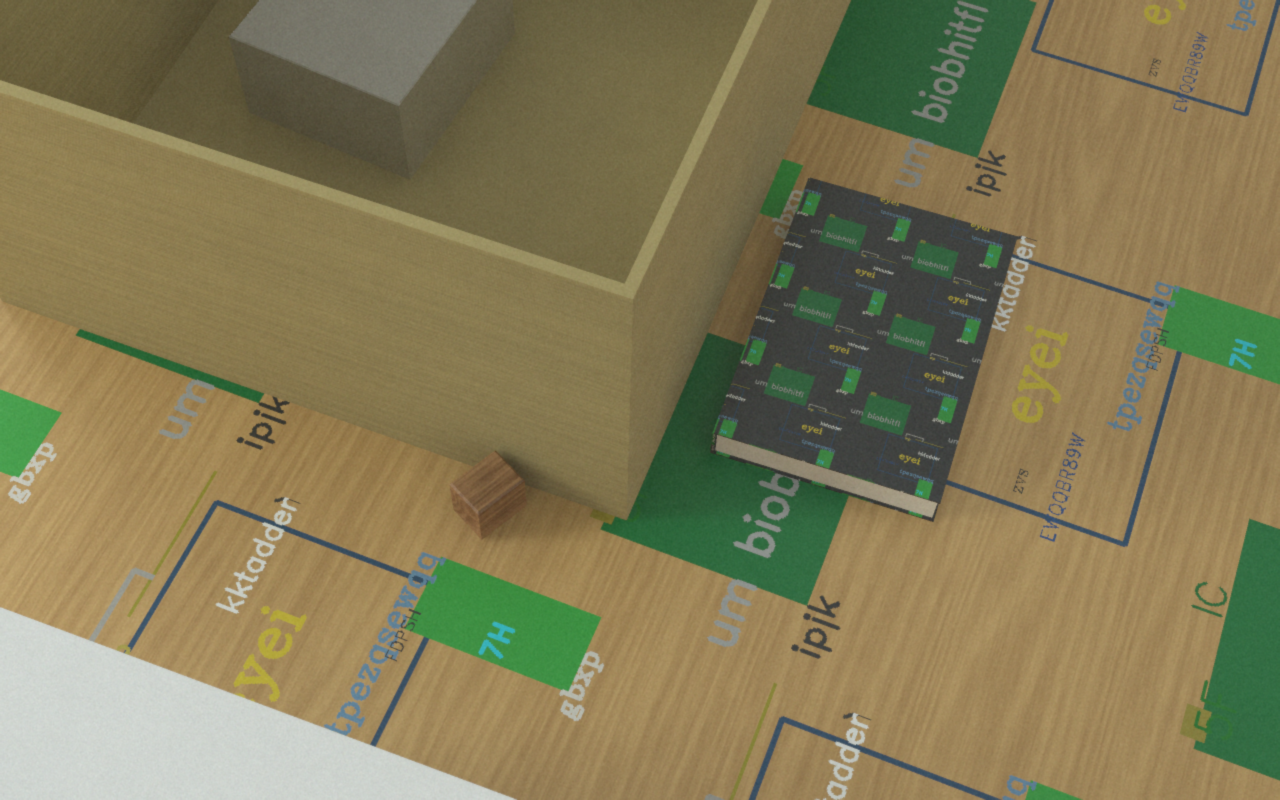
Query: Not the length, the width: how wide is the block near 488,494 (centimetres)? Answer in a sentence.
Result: Measured across, the block near 488,494 comes to 3.9 cm.
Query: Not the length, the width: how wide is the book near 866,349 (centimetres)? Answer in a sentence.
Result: Measured across, the book near 866,349 comes to 13.1 cm.
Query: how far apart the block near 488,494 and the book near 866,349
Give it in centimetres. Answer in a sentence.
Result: The estimated distance from the book near 866,349 to the block near 488,494 is 23.6 cm.
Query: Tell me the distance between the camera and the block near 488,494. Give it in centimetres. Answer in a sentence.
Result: Seen from the camera, the block near 488,494 lies at a depth of 92.9 cm.
